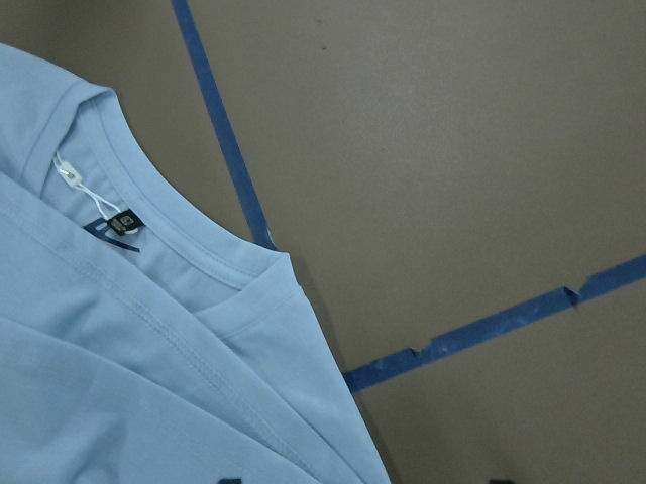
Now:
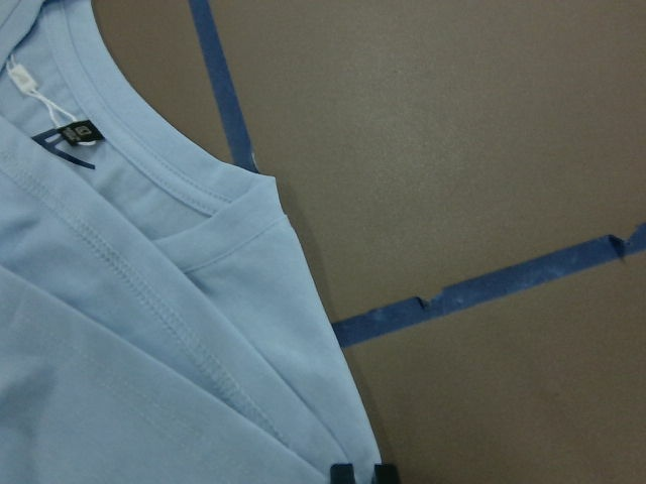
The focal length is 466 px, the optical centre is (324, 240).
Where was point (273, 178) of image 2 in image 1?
[287, 255]
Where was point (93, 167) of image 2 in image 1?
[138, 251]
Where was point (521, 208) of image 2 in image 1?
[491, 267]
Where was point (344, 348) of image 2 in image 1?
[354, 393]
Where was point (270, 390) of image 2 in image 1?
[298, 433]
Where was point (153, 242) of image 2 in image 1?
[195, 315]
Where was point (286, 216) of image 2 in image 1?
[300, 287]
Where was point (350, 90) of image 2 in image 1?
[345, 169]
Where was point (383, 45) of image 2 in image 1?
[370, 126]
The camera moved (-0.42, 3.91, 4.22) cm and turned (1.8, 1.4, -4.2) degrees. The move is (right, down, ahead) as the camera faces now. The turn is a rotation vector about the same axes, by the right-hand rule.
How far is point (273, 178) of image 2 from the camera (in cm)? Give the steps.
In image 1: (287, 255)
Lens distortion: small
Corrected for the turn = (287, 255) rotated by (-1.8, -1.4, 4.2) degrees = (274, 267)
Shift in y = 267 - 178 = 89 px
Pixels from centre = 267 - 240 = 27 px
Depth = (focal length * move down - pixels from centre * move ahead) / shift = (466 * 3.91 - 27 * 4.22) / 89 = (1822.06 - 113.94) / 89 = 1708.12 / 89 = 19.2 cm
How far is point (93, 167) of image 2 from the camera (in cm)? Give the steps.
In image 1: (138, 251)
Lens distortion: small
Corrected for the turn = (138, 251) rotated by (-1.8, -1.4, 4.2) degrees = (124, 252)
Shift in y = 252 - 167 = 85 px
Pixels from centre = 252 - 240 = 12 px
Depth = (focal length * move down - pixels from centre * move ahead) / shift = (466 * 3.91 - 12 * 4.22) / 85 = (1822.06 - 50.64) / 85 = 1771.42 / 85 = 20.8 cm
